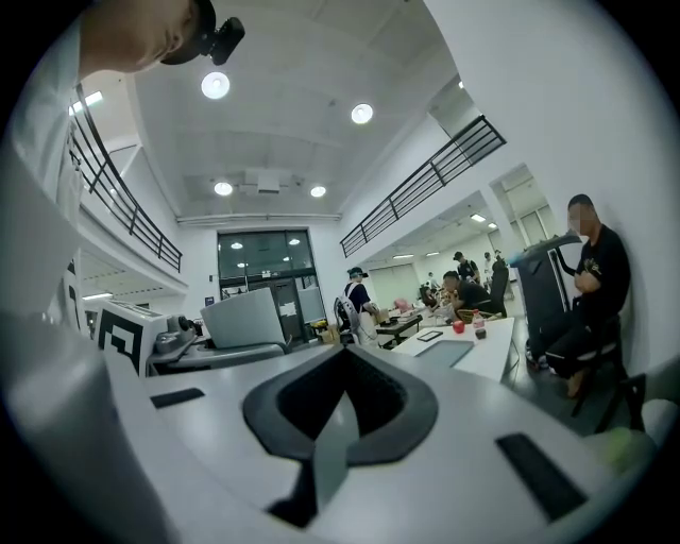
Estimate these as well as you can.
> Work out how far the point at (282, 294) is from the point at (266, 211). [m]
3.177 m
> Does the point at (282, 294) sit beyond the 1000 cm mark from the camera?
no
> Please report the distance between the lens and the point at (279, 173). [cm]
446.2 cm
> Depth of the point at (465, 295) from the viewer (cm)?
175.9 cm
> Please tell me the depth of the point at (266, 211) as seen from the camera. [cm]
555.3 cm
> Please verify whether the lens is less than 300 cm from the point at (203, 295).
no
